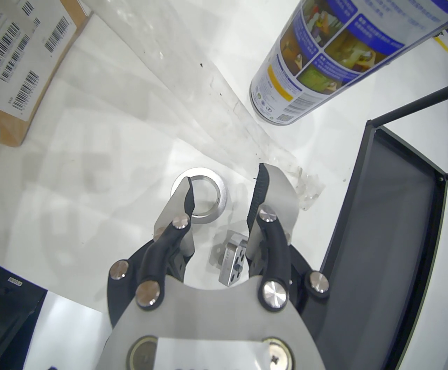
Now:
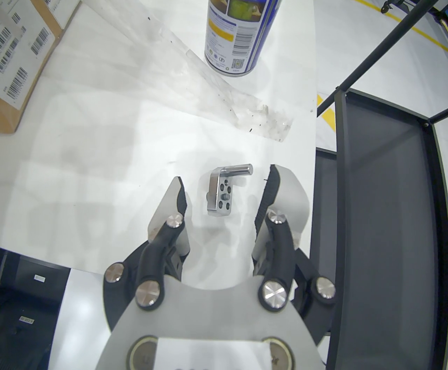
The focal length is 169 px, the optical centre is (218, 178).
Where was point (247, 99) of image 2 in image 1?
[283, 155]
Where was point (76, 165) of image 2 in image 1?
[87, 199]
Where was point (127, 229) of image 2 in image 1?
hidden
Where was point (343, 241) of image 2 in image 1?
[328, 278]
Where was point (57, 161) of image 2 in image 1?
[67, 190]
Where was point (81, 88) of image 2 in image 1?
[102, 105]
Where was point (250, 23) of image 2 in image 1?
[319, 94]
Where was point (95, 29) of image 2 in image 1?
[126, 24]
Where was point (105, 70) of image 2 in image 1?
[132, 87]
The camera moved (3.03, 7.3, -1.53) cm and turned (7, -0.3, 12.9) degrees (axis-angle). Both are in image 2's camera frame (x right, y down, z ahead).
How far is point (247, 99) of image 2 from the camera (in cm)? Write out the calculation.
Same point in image 1: (283, 155)
Lens distortion: small
Corrected for the turn = (283, 155) rotated by (-7, 0.3, -12.9) degrees = (279, 162)
Parallax in y = 162 − 99 = 63 px
Pixels from centre = 162 − 178 = -16 px
Depth = (focal length × move down − pixels from centre × move ahead) / parallax = (169 × 7.3 − (-16) × (-1.53)) / 63 = (1233.7 − 24.48) / 63 = 1209.22 / 63 = 19.2 cm
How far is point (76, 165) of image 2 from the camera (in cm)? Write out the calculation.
Same point in image 1: (87, 199)
Lens distortion: small
Corrected for the turn = (87, 199) rotated by (-7, 0.3, -12.9) degrees = (95, 250)
Parallax in y = 250 − 165 = 85 px
Pixels from centre = 250 − 178 = 72 px
Depth = (focal length × move down − pixels from centre × move ahead) / parallax = (169 × 7.3 − 72 × (-1.53)) / 85 = (1233.7 − (-110.16)) / 85 = 1343.86 / 85 = 15.8 cm
